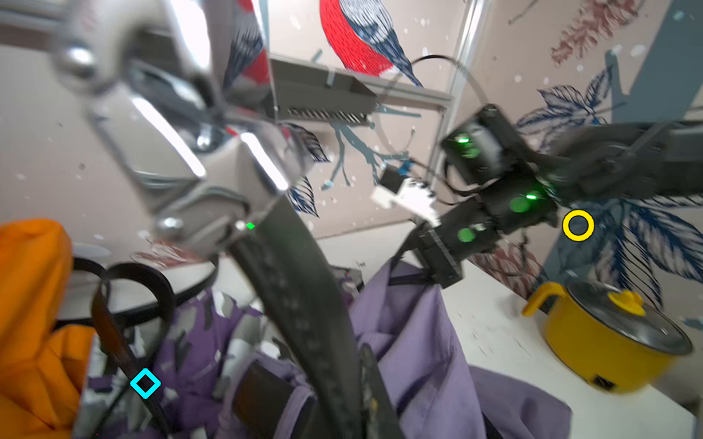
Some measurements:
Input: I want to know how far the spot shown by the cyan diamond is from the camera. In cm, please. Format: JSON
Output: {"answer_cm": 26.5}
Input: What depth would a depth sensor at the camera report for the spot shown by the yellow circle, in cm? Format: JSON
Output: {"answer_cm": 57.4}
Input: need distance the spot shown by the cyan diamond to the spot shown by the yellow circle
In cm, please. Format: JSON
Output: {"answer_cm": 82.5}
